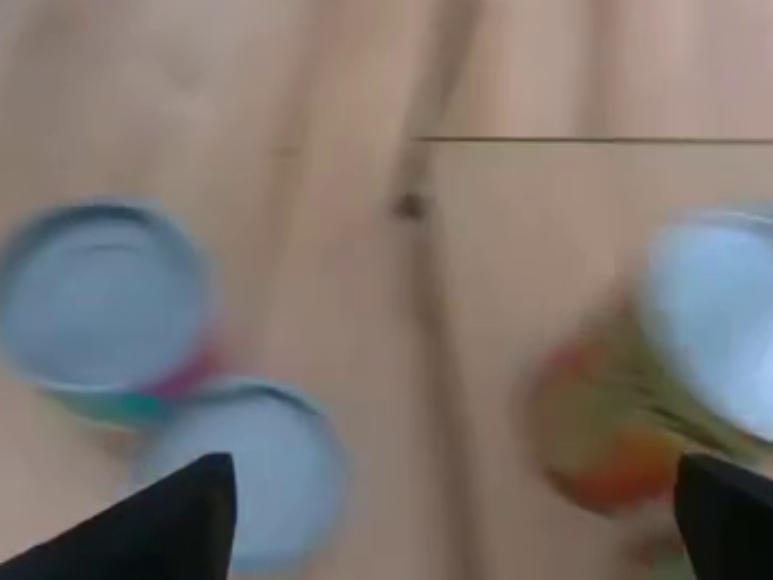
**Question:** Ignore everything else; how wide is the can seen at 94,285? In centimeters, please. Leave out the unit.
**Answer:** 6.8

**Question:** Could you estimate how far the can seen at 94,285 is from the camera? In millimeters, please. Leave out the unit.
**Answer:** 214

